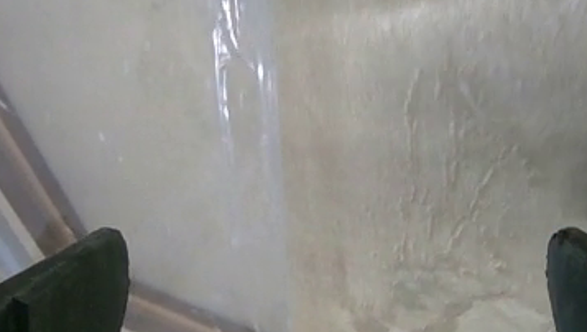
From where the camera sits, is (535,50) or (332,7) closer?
(535,50)

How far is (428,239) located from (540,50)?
0.232ft

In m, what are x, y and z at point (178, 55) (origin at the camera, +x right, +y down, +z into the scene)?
(-0.032, -0.031, 0.204)

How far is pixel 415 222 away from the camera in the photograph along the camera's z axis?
0.617ft

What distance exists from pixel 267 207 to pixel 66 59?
84mm

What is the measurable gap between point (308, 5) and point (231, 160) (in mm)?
73

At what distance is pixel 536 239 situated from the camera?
0.165 meters

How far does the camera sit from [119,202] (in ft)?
0.957

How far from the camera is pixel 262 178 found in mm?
218

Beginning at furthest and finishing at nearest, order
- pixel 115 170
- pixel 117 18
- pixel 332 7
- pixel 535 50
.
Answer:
pixel 115 170, pixel 117 18, pixel 332 7, pixel 535 50

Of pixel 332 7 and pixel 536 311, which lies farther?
pixel 536 311

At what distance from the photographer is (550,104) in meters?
0.139

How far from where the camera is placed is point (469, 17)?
13.8 cm

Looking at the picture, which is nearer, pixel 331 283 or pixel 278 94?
pixel 278 94

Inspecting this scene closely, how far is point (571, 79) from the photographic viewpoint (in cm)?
13.3

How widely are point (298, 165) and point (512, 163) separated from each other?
6.7 cm

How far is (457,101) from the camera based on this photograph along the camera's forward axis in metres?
0.153

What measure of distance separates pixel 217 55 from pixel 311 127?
0.032 m

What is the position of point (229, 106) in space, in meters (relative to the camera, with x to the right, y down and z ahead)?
(-0.018, -0.017, 0.205)

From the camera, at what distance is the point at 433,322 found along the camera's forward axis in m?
0.213

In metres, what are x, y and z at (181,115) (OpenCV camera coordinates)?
(-0.034, -0.015, 0.222)

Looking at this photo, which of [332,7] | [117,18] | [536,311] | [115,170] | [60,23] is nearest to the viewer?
[332,7]

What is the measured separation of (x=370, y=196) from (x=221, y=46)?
56mm
